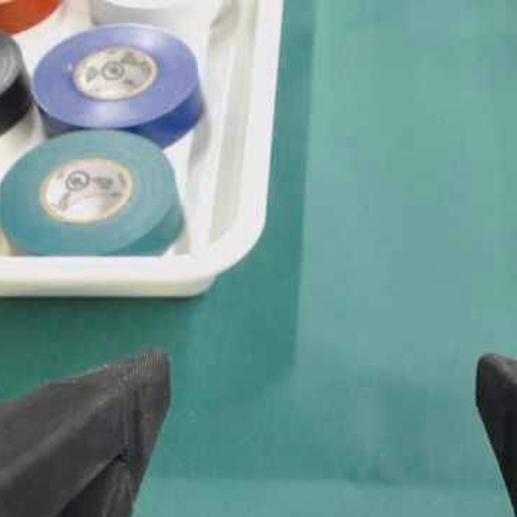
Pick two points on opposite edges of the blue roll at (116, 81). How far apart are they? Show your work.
True size ≈ 7.6 cm
Edges: (35, 73), (199, 90)
Apparent size = √((199 - 35)² + (90 - 73)²) = 165 px
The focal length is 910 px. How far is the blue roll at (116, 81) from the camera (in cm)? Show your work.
Distance from the camera = focal length × true size / apparent size = 910 × 7.6 / 165 = 41.9 cm
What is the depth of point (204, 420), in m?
0.321
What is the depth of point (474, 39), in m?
0.451
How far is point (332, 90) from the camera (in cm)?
43.1
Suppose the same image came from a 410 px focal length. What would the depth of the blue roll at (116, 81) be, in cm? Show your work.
Distance from the camera = focal length × true size / apparent size = 410 × 7.6 / 165 = 18.9 cm
